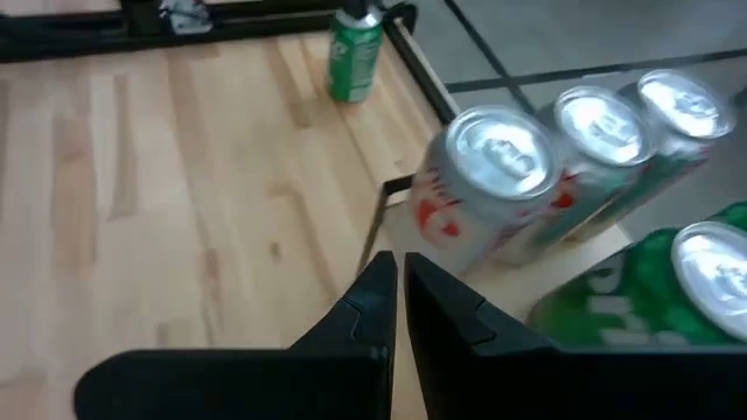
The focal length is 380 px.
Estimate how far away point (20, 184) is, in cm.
41.5
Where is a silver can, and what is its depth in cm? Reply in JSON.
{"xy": [486, 176], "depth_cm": 16.8}
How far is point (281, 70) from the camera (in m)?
0.573
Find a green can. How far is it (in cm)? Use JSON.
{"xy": [356, 23], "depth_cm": 45.6}
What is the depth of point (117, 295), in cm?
37.0
